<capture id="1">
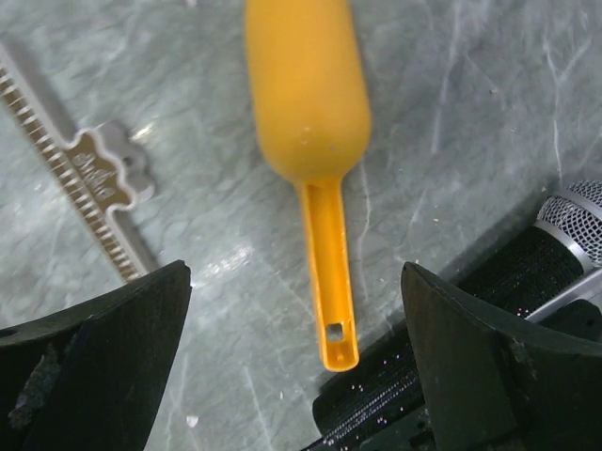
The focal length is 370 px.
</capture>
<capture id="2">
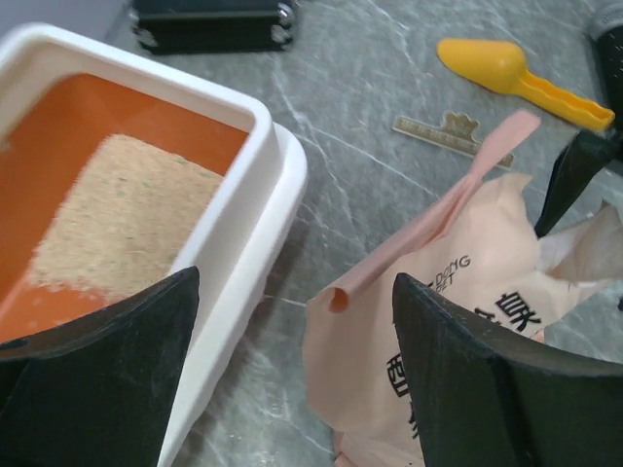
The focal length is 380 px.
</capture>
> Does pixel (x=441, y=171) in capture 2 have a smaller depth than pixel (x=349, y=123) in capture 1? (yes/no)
No.
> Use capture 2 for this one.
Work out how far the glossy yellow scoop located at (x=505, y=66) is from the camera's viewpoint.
466 mm.
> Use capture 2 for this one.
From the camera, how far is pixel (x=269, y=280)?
406 mm.
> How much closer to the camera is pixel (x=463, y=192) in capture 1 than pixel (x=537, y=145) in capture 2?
235 mm.
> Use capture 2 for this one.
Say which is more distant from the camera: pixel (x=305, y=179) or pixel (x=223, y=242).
Pixel (x=305, y=179).
